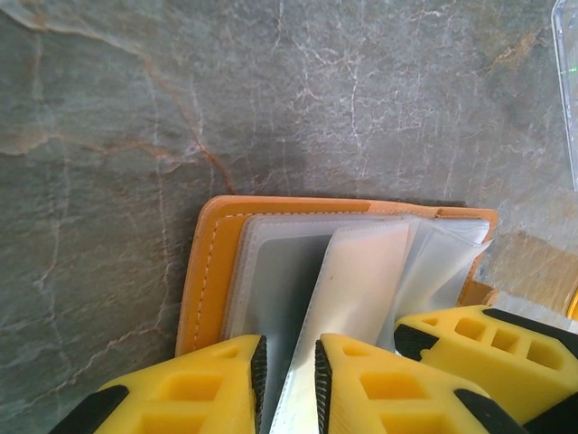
How far to go forward till I'm level with the pale sleeve leaf seen at (357, 280)? Roughly is fine. -> approximately 1 in
What left/right and up/down correction puts the holder seen at (209, 271) dead ahead of the jaws? Roughly is fine. -> left by 1 in; up by 1 in
What depth would a depth sensor at the camera report for the holder seen at (209, 271)? Roughly is fine. -> approximately 3 in
Is the pale sleeve leaf seen at (357, 280) further left than the gripper is? -> no
